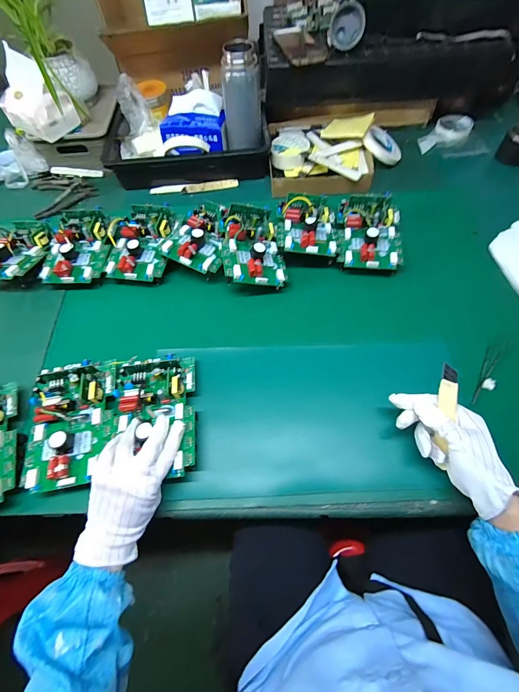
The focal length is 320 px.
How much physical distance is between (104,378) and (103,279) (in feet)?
0.727

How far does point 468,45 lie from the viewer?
69.1 centimetres

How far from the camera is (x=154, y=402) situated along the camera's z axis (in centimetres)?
45.7

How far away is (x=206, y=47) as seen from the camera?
2.491 ft

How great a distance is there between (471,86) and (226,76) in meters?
0.614

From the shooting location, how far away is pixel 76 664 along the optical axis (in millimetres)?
304

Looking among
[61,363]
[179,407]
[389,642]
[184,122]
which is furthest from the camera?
[184,122]

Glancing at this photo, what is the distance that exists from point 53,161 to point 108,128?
16.1 cm

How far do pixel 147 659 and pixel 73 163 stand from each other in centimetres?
131.7

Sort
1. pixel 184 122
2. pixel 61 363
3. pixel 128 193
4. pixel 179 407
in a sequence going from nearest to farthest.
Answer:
pixel 179 407 < pixel 61 363 < pixel 184 122 < pixel 128 193

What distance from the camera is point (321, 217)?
2.027ft

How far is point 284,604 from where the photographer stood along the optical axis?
449 millimetres

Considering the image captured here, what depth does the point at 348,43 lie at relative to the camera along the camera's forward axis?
680 millimetres

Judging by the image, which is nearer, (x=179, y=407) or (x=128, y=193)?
(x=179, y=407)

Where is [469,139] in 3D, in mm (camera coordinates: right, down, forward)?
(510, -502, 769)

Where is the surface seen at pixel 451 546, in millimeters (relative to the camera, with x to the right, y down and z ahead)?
(325, 339, 534)

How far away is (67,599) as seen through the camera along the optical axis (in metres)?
0.317

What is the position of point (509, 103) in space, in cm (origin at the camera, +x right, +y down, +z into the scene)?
(65.8, -63.8, 83.2)

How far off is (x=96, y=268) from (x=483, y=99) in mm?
1015

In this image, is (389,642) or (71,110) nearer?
(389,642)

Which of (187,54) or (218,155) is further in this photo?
(187,54)

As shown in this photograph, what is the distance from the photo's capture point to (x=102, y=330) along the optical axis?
602 millimetres

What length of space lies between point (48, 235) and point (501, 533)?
2.845 feet
